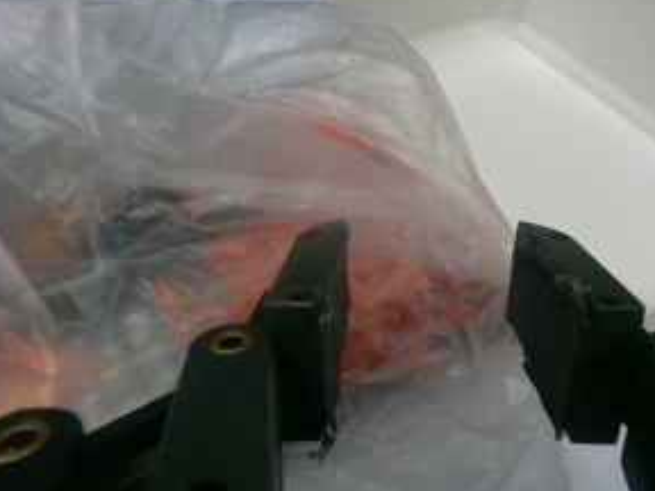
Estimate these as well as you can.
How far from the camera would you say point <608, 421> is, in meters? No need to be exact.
Roughly 0.07m
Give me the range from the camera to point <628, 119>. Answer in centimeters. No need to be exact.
Roughly 32cm
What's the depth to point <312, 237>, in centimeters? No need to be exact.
Roughly 10cm
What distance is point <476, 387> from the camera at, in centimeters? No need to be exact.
Roughly 19cm
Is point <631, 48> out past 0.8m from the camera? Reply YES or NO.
NO
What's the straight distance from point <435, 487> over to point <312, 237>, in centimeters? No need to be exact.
Roughly 13cm
